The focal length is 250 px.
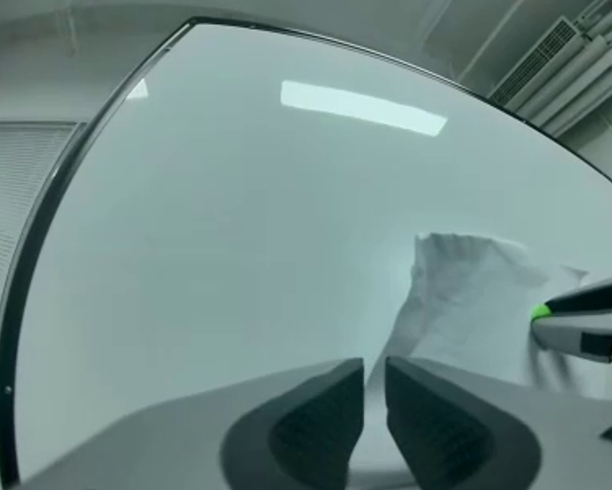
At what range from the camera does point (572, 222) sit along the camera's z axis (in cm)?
23.3

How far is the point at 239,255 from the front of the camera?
0.156 m

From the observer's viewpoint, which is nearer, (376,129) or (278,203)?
(278,203)

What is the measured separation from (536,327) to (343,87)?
1.042 ft

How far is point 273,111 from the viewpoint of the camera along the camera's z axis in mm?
214

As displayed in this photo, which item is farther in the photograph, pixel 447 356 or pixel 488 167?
pixel 488 167

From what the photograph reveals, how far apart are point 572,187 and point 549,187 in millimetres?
115

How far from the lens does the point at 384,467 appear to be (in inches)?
4.31

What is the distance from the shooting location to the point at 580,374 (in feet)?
0.450

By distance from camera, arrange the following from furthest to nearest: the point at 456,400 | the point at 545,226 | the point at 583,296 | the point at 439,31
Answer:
the point at 439,31 > the point at 545,226 > the point at 583,296 > the point at 456,400

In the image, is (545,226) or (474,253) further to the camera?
(545,226)

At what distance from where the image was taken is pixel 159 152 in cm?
18.0

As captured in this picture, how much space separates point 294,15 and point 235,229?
1985 millimetres

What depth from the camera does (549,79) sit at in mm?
974

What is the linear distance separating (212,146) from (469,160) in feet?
0.872

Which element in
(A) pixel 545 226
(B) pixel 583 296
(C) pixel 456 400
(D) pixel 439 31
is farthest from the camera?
(D) pixel 439 31

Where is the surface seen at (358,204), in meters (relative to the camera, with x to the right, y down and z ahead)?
(0.039, -0.031, 0.184)

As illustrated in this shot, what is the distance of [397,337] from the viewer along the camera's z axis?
14.3cm

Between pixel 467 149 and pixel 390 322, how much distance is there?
240 mm

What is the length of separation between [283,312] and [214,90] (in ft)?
0.698

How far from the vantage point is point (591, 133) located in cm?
103.2

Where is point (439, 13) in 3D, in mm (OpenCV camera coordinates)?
(770, -1555, 1089)

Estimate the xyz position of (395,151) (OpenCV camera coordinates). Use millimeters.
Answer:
(83, -92, 217)
